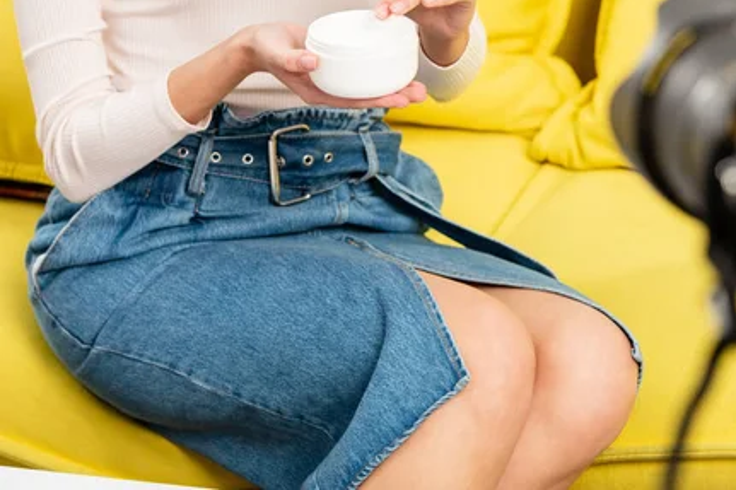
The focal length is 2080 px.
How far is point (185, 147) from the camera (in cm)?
172.2
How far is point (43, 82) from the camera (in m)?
1.700
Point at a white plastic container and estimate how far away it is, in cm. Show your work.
Location: (362, 53)
Endpoints: (306, 46), (419, 55)
Size in pixels = √((419 - 306)² + (55 - 46)²) = 113 px
Real size ≈ 8.6 cm
Distance from the camera = focal length · real size / size in pixels = 2080 · 8.6 / 113 = 158.3 cm
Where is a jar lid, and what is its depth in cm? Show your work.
Location: (361, 35)
Endpoints: (306, 35), (417, 35)
Size in pixels = 417 - 306 = 111 px
Real size ≈ 8.5 cm
Distance from the camera = focal length · real size / size in pixels = 2080 · 8.5 / 111 = 159.3 cm
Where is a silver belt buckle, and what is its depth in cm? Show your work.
Location: (277, 168)
Endpoints: (280, 204), (282, 128)
Size in pixels = √((282 - 280)² + (204 - 128)²) = 76 px
Real size ≈ 6.2 cm
Distance from the camera = focal length · real size / size in pixels = 2080 · 6.2 / 76 = 169.7 cm
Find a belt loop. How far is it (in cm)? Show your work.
Location: (200, 166)
Endpoints: (193, 197), (209, 132)
Size in pixels = √((209 - 193)² + (197 - 132)²) = 67 px
Real size ≈ 5.5 cm
Distance from the camera = focal length · real size / size in pixels = 2080 · 5.5 / 67 = 170.7 cm
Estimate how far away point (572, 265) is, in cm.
188.4
